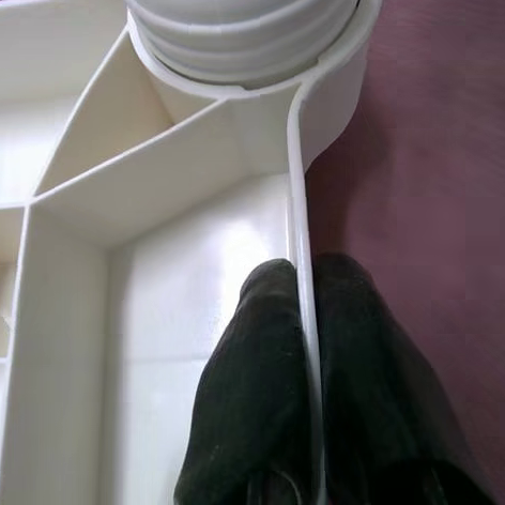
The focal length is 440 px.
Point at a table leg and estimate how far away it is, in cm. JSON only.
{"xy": [240, 35], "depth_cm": 8.4}
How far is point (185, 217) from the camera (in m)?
0.137
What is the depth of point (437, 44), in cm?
14.2
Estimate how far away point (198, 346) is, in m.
0.127
